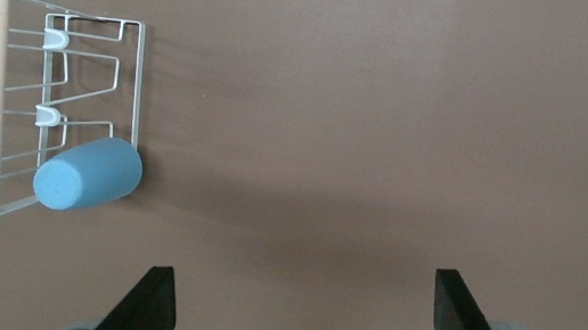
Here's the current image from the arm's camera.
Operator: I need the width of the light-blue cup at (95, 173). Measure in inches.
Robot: Around 2.8 in.
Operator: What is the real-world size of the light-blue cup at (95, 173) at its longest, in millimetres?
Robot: Around 126 mm.
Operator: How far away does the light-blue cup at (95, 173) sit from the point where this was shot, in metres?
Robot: Around 0.481 m.
